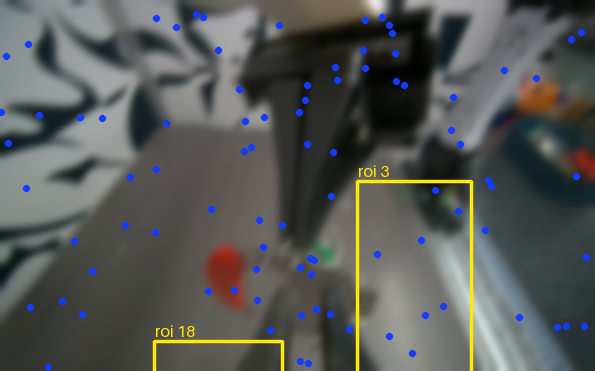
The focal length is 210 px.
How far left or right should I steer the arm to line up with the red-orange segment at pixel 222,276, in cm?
6.0 to the left

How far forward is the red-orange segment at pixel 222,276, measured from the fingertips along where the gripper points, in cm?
4.6

